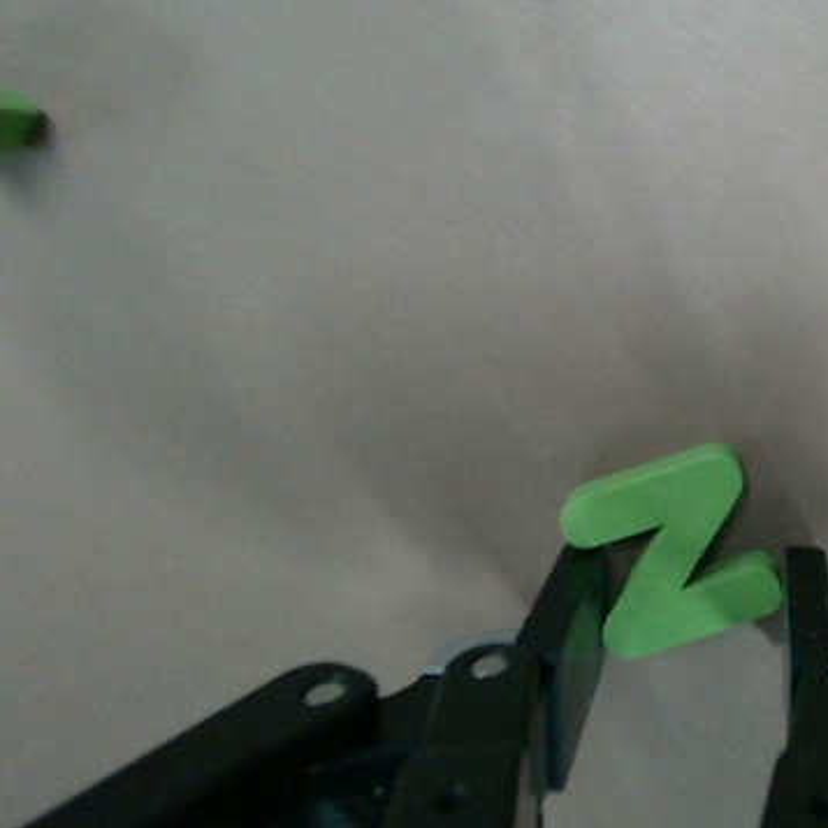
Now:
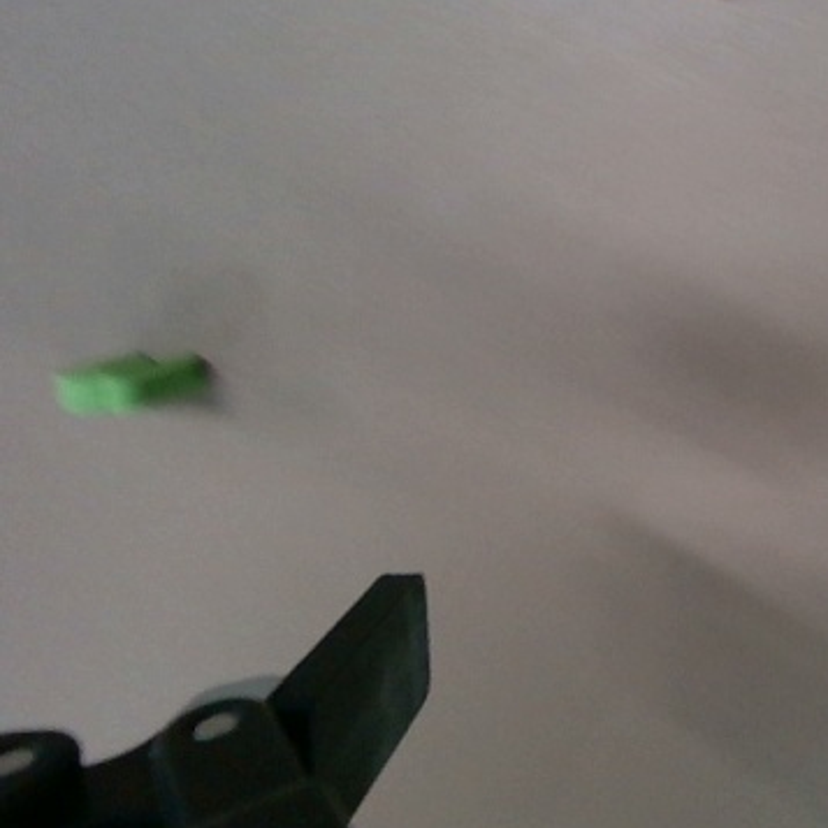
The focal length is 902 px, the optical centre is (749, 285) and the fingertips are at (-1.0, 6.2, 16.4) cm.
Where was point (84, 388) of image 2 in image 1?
out of view
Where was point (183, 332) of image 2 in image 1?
[42, 73]
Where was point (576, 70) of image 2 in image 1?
[765, 85]
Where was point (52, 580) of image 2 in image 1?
out of view
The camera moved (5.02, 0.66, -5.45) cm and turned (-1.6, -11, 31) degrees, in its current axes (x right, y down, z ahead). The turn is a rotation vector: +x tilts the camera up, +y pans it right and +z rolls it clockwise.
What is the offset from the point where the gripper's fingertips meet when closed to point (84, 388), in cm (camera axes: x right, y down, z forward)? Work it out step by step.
In image 1: out of view, so can't triangulate
Depth by eye: about 20.4 cm
Right of the camera: about -15.2 cm
Down from the camera: about 2.4 cm
Offset = (right, down, depth) - fingertips = (-15.2, 2.4, 20.4) - (-1.0, 6.2, 16.4) = (-14.2, -3.8, 4.0) cm
Is that point where the fingertips would close? no
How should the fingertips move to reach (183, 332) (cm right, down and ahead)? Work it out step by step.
In image 1: (42, 73)
Lens distortion: small
Corrected for the turn = (42, 73) rotated by (1.6, 11, -31) degrees = (269, 381)
Disparity in x = 269 - 183 = 86 px
Pixels from centre = 269 - 749 = -480 px
Depth = (focal length * move right - pixels from centre * move ahead) / disparity = (902 * 5.02 - (-480) * (-5.45)) / 86 = (4528.04 - 2616) / 86 = 1912.04 / 86 = 22.2 cm
Right of the camera: about -14.1 cm
Down from the camera: about 1.2 cm
Offset = (right, down, depth) - fingertips = (-14.1, 1.2, 22.2) - (-1.0, 6.2, 16.4) = (-13.1, -5.0, 5.8) cm
Is that point where the fingertips would close? no
